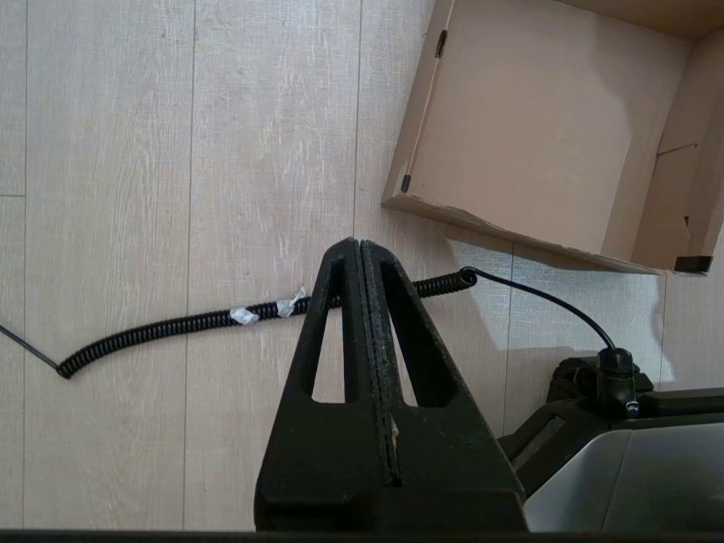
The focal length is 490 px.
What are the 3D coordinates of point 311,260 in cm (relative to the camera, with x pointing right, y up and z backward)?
(-6.5, 1.4, -61.0)

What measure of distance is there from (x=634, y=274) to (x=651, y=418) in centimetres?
31.7

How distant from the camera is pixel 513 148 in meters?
0.64

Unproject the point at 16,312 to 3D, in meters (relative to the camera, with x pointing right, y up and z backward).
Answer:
(-0.431, -0.051, -0.567)

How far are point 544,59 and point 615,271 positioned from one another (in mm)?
281

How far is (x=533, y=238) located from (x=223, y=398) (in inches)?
16.53

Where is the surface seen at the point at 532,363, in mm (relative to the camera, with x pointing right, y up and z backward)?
(215, -119, -648)

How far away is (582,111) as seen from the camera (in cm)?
64.5

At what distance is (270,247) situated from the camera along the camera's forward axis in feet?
1.99

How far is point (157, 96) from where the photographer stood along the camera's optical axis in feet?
1.91

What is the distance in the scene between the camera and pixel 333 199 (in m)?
0.62

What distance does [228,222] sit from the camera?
1.965 ft

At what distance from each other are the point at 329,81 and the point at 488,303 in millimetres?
343

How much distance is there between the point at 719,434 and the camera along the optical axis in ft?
1.27

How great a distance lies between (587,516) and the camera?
37.6 cm

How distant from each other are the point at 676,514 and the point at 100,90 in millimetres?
715

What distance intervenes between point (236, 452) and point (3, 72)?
0.55 meters

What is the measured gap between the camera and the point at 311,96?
608 millimetres
